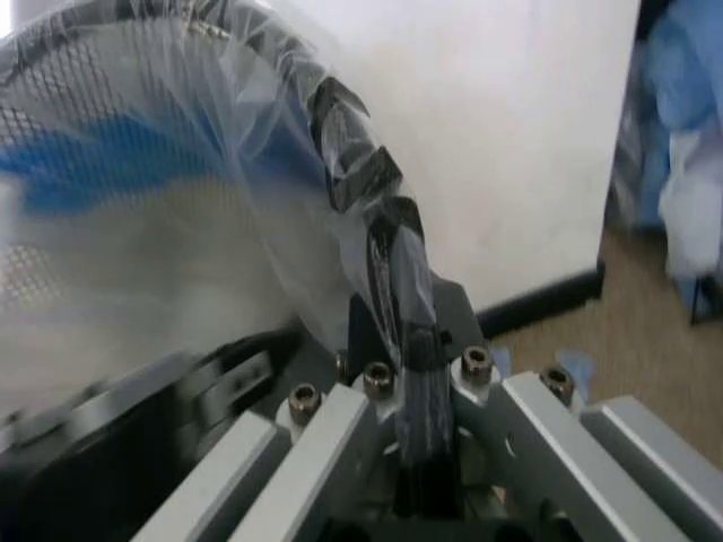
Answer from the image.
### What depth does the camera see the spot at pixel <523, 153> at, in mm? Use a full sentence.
The depth of the spot at pixel <523, 153> is 456 millimeters.

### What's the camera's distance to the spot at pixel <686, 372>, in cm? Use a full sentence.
Relative to the camera, the spot at pixel <686, 372> sits at a depth of 49.4 centimeters.

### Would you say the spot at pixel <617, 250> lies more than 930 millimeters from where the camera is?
Nope.

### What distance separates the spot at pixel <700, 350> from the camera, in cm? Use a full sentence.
In camera coordinates, the spot at pixel <700, 350> has a depth of 49.9 centimeters.

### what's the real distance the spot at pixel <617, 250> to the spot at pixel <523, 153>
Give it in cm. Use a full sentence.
The segment joining the spot at pixel <617, 250> and the spot at pixel <523, 153> has a length of 29.8 centimeters.

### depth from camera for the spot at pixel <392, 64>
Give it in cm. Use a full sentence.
The camera sees the spot at pixel <392, 64> at a depth of 38.6 centimeters.

